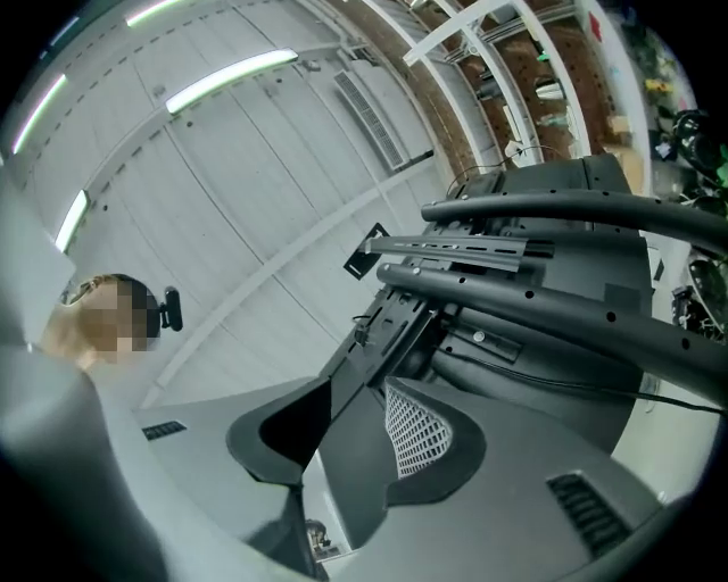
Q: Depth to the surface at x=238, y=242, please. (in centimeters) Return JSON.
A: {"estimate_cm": 132.7}
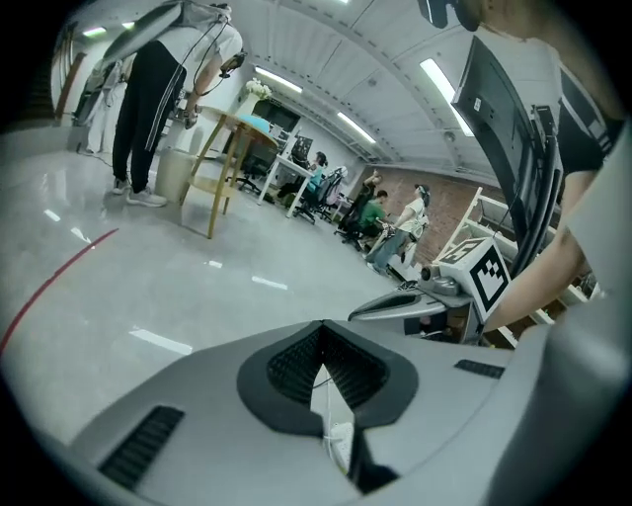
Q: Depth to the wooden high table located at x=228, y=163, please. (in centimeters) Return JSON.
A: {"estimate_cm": 74.9}
